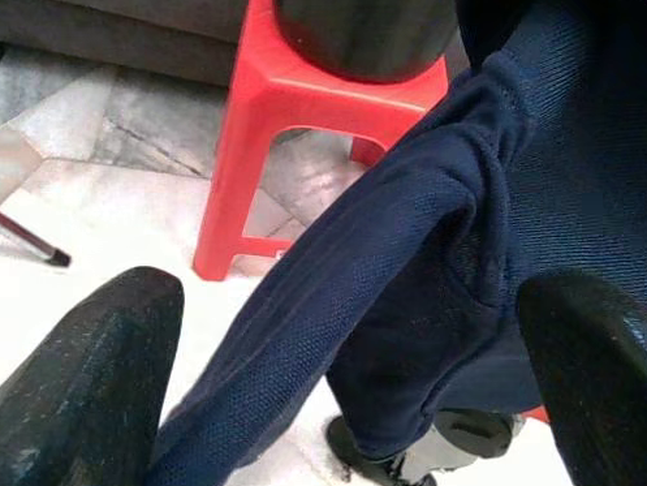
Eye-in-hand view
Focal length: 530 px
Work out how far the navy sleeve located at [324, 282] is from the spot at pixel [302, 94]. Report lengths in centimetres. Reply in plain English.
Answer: In the real scene, the navy sleeve located at [324, 282] and the spot at pixel [302, 94] are separated by 55 cm, point to point.
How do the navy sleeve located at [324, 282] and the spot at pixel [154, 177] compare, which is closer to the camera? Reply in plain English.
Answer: Checking the navy sleeve located at [324, 282] against the spot at pixel [154, 177], the one with less depth is the navy sleeve located at [324, 282].
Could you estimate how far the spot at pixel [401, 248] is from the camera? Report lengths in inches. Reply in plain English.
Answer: The estimated depth of the spot at pixel [401, 248] from the camera is 4 in.
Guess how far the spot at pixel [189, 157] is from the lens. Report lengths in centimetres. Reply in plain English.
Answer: The camera is separated from the spot at pixel [189, 157] by 98 cm.
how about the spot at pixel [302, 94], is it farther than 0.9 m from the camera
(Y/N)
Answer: N
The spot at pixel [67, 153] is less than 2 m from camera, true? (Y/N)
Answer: Y
